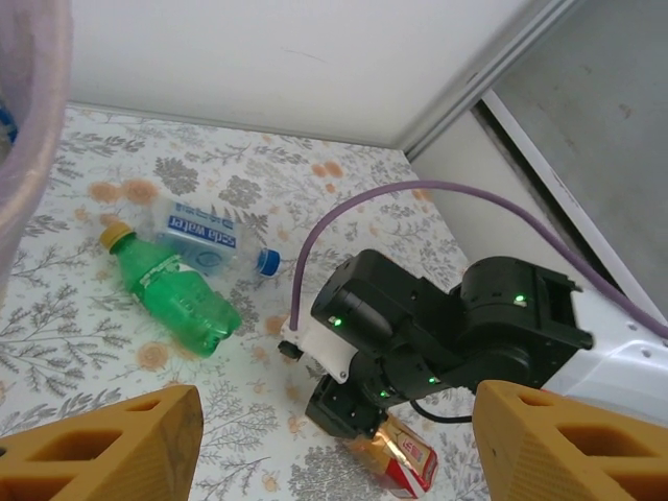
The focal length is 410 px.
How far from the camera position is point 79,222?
431 mm

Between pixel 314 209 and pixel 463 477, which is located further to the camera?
pixel 314 209

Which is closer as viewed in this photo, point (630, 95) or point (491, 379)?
point (491, 379)

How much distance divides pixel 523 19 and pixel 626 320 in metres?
0.75

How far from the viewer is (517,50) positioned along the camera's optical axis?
815 mm

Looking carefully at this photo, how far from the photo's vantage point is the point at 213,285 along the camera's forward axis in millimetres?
483

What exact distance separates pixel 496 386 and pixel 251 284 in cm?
45.1

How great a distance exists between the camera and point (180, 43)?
1.802ft

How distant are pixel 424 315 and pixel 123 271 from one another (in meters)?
0.29

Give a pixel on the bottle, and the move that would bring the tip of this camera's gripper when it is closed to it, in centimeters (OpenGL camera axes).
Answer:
(412,459), offset (8.6, -18.5, -33.7)

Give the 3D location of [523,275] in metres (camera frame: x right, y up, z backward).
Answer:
(0.132, -0.016, -0.278)

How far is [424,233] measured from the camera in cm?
82.0

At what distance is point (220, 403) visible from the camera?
41.6 centimetres

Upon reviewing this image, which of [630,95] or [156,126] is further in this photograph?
[630,95]

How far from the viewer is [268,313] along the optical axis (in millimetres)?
508

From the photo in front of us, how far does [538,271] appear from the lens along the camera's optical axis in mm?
283

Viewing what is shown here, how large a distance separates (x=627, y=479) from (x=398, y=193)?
807 mm

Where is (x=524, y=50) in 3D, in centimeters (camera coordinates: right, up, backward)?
(39.1, 40.1, -81.6)
